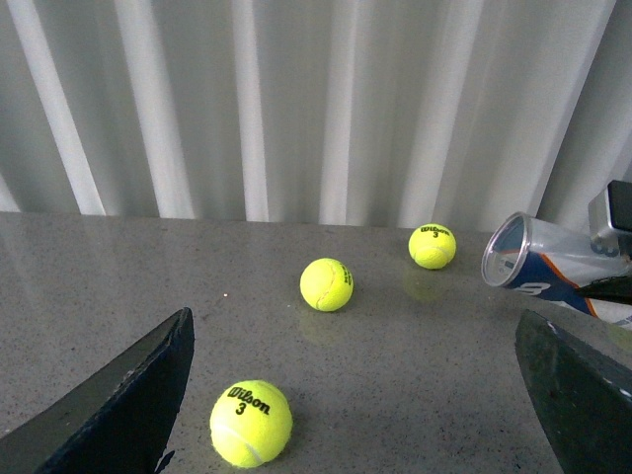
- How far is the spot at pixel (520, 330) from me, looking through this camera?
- Looks like 10 cm.
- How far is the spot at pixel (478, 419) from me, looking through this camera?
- Looks like 38 cm.
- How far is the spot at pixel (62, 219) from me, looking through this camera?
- Looks like 68 cm.
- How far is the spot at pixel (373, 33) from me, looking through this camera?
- Looks like 54 cm.
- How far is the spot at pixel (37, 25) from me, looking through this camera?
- Looks like 53 cm.
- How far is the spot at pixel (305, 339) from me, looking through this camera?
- Looks like 47 cm.
